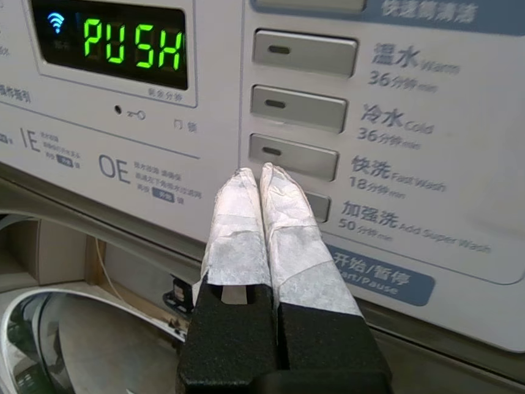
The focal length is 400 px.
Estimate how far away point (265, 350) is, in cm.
7.4
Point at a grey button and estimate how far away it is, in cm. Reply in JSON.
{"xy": [306, 159], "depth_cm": 13.2}
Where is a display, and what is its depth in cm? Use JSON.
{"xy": [119, 40], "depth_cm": 14.5}
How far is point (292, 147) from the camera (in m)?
0.13
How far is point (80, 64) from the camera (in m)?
0.16
